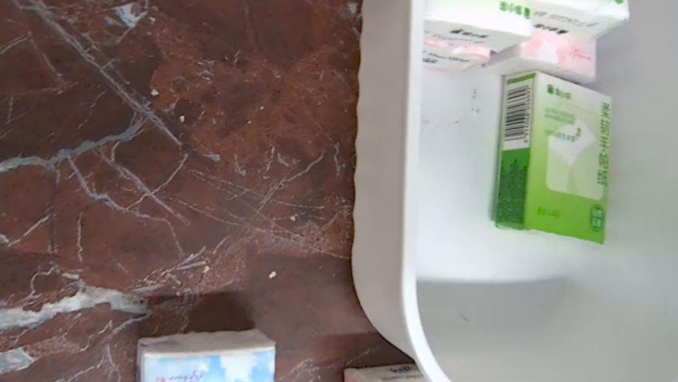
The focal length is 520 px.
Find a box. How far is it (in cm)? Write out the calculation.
Pixel: (554, 114)
Endpoints: (548, 232), (559, 78)
Size in the image = √((559 − 548)² + (232 − 78)²) = 154 px
Physical size ≈ 7.1 cm
Depth = focal length × physical size ÷ size in the image = 520 × 7.1 ÷ 154 = 24.0 cm
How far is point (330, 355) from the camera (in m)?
0.24
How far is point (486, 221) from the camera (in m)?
0.27
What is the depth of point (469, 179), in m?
0.27
